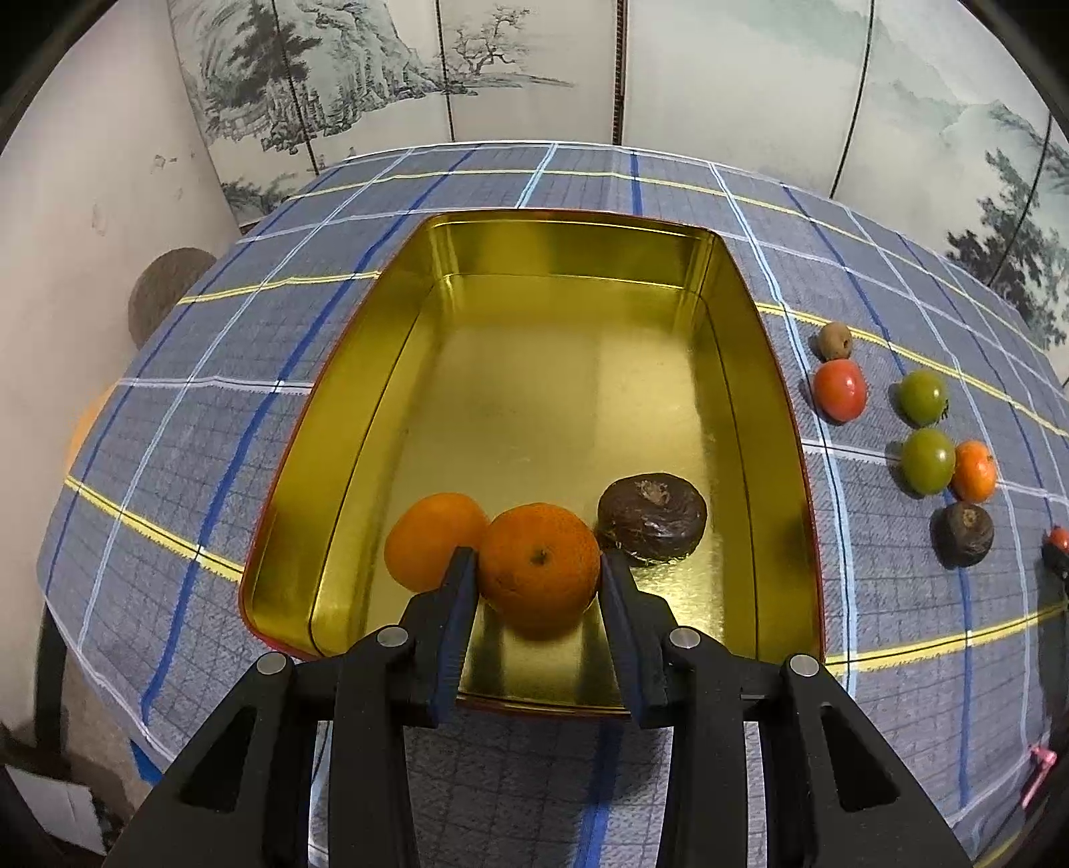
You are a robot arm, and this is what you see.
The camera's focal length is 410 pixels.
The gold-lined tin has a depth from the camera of nine inches.
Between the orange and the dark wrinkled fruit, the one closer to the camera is the orange.
